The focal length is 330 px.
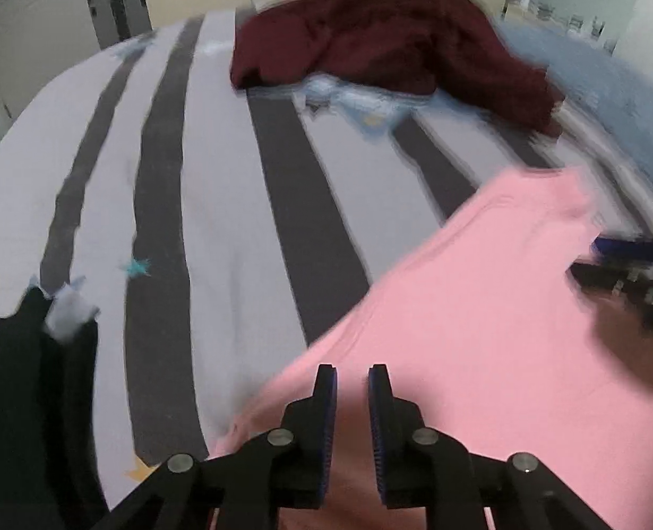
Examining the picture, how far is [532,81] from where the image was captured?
230mm

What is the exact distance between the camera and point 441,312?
15.2cm

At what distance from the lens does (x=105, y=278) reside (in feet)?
0.573

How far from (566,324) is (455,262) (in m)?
0.076

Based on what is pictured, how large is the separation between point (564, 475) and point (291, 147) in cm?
26.8

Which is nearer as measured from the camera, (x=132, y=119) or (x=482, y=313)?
(x=482, y=313)

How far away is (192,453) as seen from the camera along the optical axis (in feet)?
0.402

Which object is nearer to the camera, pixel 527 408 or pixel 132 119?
pixel 527 408

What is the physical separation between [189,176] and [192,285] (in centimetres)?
9.3

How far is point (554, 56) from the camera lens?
1.462ft

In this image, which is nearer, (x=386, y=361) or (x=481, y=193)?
(x=386, y=361)

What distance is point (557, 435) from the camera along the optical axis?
114 mm

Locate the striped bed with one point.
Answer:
(213, 194)

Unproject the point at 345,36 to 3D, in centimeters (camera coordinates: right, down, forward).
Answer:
(1.6, -25.3, 29.6)

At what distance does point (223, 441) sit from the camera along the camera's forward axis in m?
0.126

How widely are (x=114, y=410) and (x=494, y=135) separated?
1.124ft

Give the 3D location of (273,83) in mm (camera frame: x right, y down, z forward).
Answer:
(-52, -172, 273)

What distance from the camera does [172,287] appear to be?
0.170 metres
